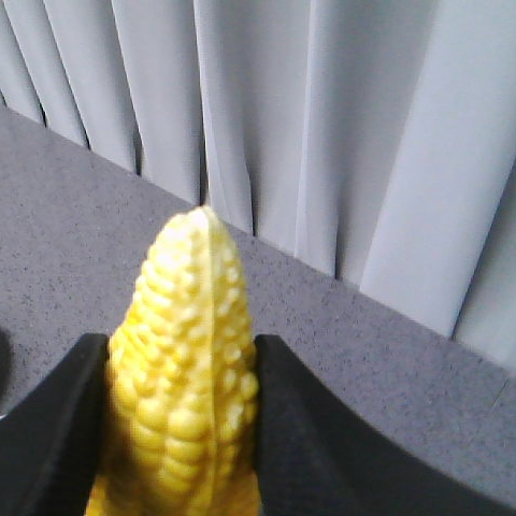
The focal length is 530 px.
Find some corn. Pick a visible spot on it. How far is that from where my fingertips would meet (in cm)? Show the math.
Where the fingertips would meet: at (184, 374), depth ≈ 12.0 cm
Corn: at (181, 381), depth ≈ 9.9 cm
Ahead = object depth − fingertip depth = 9.9 − 12.0 = -2.1 cm
Right of the fingertips ≈ -0.1 cm
Down from the fingertips ≈ -0.4 cm
Straight-line distance = √(ahead² + right² + down²) = √((-2.1)² + (-0.1)² + (-0.4)²) = 2.1 cm
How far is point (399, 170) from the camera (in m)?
0.457
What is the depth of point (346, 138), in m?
0.488
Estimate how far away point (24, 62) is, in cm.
83.4
